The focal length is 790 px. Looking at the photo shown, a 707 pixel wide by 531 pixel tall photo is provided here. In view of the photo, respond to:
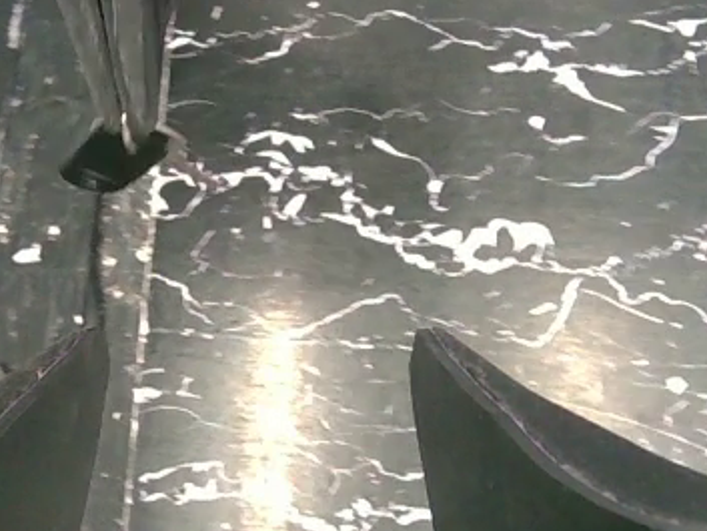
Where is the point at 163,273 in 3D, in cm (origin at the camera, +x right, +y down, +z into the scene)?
(-10.1, 0.4, 40.8)

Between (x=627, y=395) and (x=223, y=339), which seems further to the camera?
(x=223, y=339)

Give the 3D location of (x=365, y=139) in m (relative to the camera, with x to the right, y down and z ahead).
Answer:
(0.005, -0.065, 0.404)

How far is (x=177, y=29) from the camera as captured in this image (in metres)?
0.430

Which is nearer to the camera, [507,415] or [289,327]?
[507,415]

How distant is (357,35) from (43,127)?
0.611ft

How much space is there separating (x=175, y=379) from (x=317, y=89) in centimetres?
16.8

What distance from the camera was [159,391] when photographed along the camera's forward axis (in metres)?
0.399

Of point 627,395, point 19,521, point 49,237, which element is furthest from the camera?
point 49,237

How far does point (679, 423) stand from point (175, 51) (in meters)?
0.314

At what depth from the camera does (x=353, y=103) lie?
408 millimetres

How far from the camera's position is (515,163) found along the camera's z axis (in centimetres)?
39.2

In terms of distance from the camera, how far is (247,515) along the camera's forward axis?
383 mm

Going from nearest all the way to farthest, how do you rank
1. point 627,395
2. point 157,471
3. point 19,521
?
point 19,521, point 627,395, point 157,471

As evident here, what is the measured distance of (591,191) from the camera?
38.5 centimetres

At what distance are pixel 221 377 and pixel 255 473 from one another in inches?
1.97

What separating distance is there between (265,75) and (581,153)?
0.166m

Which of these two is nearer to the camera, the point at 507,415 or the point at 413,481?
the point at 507,415

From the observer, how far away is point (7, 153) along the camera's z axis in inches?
17.08

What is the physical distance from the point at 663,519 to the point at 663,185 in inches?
13.46

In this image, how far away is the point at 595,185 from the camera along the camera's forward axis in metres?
0.385

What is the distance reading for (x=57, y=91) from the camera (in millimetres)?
437

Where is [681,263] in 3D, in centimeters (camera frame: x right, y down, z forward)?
(14.8, -0.1, 37.5)
